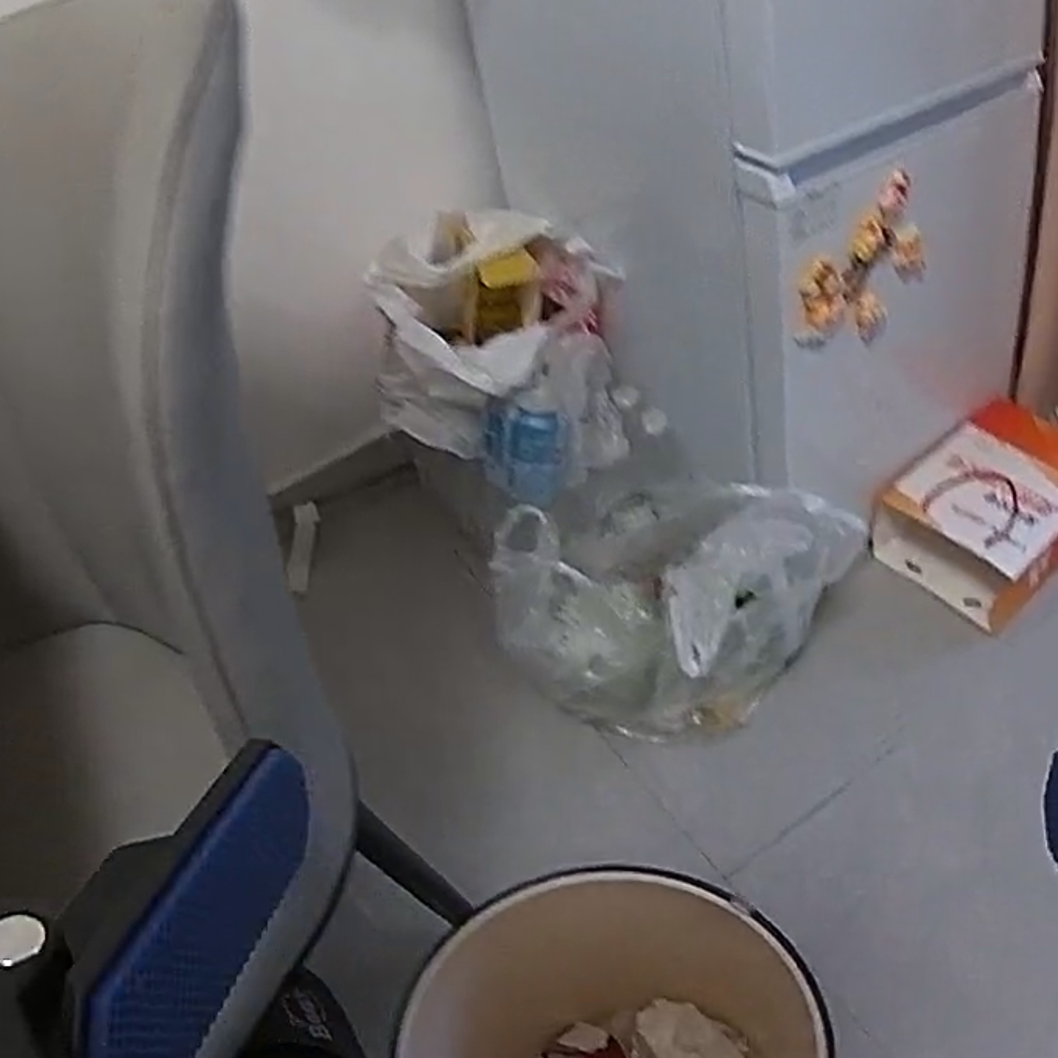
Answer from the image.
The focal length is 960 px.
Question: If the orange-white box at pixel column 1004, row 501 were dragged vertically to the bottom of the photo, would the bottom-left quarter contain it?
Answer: no

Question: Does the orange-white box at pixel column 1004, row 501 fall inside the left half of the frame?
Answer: no

